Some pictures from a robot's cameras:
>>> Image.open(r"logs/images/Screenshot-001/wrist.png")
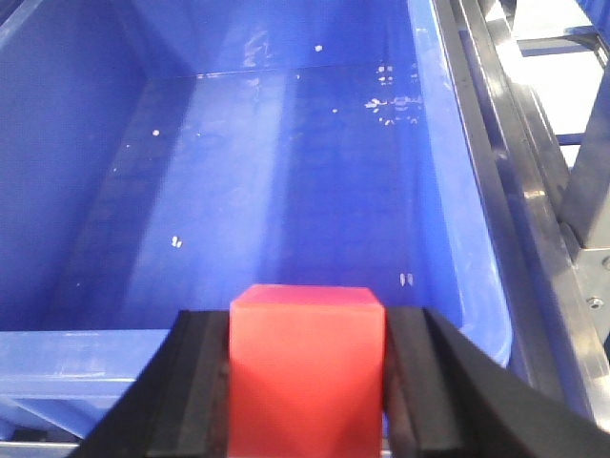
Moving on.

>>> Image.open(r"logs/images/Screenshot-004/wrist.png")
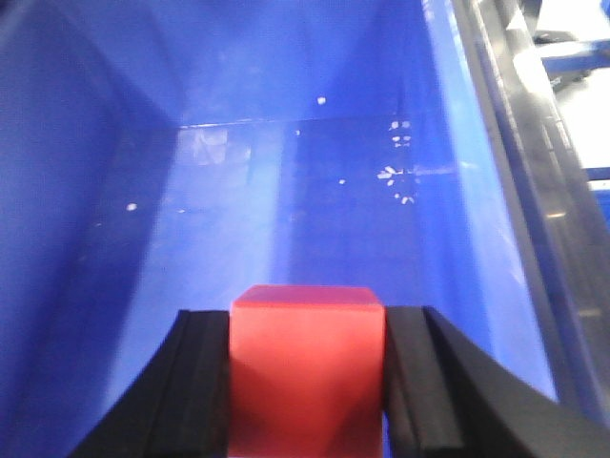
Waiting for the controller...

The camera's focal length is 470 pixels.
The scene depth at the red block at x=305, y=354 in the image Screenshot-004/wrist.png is 9.9 cm.
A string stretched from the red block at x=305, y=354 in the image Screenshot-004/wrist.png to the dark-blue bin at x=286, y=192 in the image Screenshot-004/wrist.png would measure 36.2 cm.
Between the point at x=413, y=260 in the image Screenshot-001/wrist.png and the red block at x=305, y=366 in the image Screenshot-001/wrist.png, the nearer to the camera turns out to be the red block at x=305, y=366 in the image Screenshot-001/wrist.png.
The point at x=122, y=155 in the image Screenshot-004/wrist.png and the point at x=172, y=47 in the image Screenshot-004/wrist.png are 13.1 cm apart.
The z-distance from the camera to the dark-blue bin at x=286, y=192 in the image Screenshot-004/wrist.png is 45.7 cm.
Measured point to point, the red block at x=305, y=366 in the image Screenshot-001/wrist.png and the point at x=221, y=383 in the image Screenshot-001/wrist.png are 1.8 cm apart.
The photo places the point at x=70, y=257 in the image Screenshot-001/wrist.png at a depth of 44.2 cm.
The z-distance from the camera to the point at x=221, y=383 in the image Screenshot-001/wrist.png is 9.1 cm.
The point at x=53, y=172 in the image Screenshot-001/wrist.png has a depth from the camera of 42.7 cm.
